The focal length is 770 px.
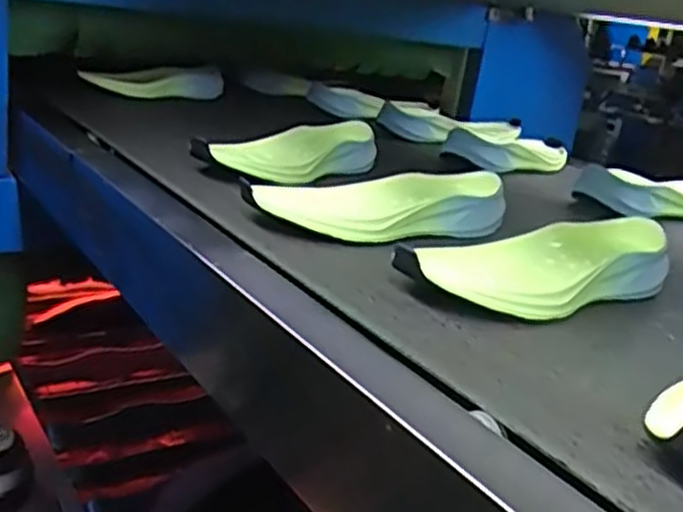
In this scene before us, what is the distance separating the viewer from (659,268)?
2.051 feet

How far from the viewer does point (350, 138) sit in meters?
0.893

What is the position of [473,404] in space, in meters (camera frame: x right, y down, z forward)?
(0.071, 0.081, 0.415)

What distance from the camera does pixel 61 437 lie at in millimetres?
1225

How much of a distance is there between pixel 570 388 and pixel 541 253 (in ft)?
0.613

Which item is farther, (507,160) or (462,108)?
(462,108)

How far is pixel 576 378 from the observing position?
18.08 inches

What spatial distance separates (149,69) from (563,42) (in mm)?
762

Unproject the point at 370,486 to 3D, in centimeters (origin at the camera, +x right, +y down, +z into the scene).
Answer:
(2.7, 21.6, 71.7)

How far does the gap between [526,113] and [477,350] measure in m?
1.098

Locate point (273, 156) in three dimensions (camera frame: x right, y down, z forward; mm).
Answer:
(-75, -110, 843)

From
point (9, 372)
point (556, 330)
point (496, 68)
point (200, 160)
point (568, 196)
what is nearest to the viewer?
point (556, 330)

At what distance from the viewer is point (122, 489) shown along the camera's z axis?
110.0 centimetres

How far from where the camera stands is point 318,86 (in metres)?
1.413

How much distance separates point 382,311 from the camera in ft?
1.696

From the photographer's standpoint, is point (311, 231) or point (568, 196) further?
point (568, 196)

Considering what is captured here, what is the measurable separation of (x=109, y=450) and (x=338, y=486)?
0.653m

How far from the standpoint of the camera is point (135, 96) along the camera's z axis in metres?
1.222

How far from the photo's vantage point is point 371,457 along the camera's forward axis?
711mm

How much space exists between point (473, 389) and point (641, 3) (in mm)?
1308

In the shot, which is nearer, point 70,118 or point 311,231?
point 311,231

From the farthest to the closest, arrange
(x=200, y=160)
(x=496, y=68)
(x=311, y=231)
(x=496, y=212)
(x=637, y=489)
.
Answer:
1. (x=496, y=68)
2. (x=200, y=160)
3. (x=496, y=212)
4. (x=311, y=231)
5. (x=637, y=489)

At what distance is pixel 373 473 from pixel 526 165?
531 millimetres
